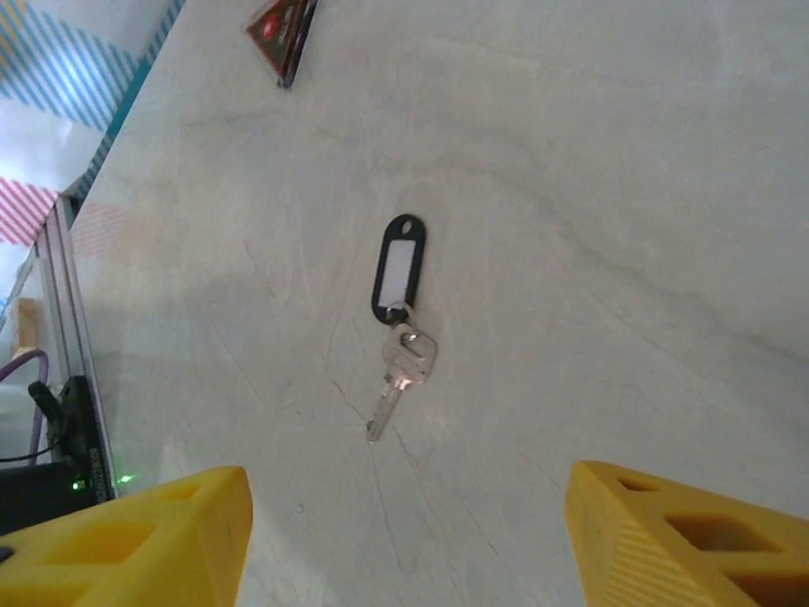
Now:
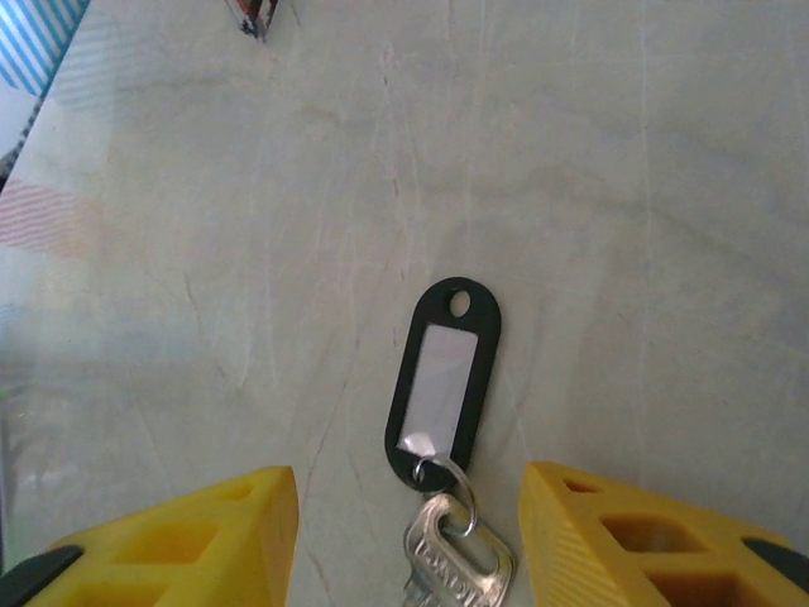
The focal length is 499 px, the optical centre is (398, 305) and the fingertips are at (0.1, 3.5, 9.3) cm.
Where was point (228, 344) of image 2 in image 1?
[276, 277]
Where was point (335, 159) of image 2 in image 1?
[338, 160]
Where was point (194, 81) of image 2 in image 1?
[241, 117]
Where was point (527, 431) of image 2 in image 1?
[440, 284]
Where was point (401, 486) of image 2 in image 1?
[381, 326]
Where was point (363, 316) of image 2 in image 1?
[357, 245]
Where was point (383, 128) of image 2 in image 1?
[364, 140]
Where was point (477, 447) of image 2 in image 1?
[417, 295]
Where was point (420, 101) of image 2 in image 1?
[383, 124]
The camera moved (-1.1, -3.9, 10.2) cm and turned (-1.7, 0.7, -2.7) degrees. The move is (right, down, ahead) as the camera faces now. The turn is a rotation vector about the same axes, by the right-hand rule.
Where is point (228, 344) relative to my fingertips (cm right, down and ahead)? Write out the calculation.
In image 1: (276, 277)
Lens distortion: small
Without the rotation = (276, 277) rotated by (1.7, -0.7, 2.7) degrees = (271, 256)
Shift in y = 256 - 344 = -88 px
Pixels from centre = 256 - 305 = -49 px
Depth = (focal length × move down - pixels from centre × move ahead) / shift = (499 × (-3.9) - (-49) × 10.2) / (-88) = (-1946.1 - (-499.8)) / (-88) = -1446.3 / (-88) = 16.4 cm
Right of the camera = (x - centre x) × depth / focal length = (228 - 398) × 16.4 / 499 = -5.6 cm
Down from the camera = (y - centre y) × depth / focal length = (344 - 305) × 16.4 / 499 = 1.3 cm
From the fingertips = (right, down, depth) - fingertips = (-5.6, 1.3, 16.4) - (0.1, 3.5, 9.3) = (-5.7, -2.2, 7.1) cm
Between the fingers? no
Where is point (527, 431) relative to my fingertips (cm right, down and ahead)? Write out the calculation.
In image 1: (440, 284)
Lens distortion: small
Without the rotation = (440, 284) rotated by (1.7, -0.7, 2.7) degrees = (435, 271)
Shift in y = 271 - 431 = -160 px
Pixels from centre = 271 - 305 = -34 px
Depth = (focal length × move down - pixels from centre × move ahead) / shift = (499 × (-3.9) - (-34) × 10.2) / (-160) = (-1946.1 - (-346.8)) / (-160) = -1599.3 / (-160) = 10.0 cm
Right of the camera = (x - centre x) × depth / focal length = (527 - 398) × 10.0 / 499 = 2.6 cm
Down from the camera = (y - centre y) × depth / focal length = (431 - 305) × 10.0 / 499 = 2.5 cm
From the fingertips = (right, down, depth) - fingertips = (2.6, 2.5, 10.0) - (0.1, 3.5, 9.3) = (2.5, -1.0, 0.7) cm
Between the fingers? maybe
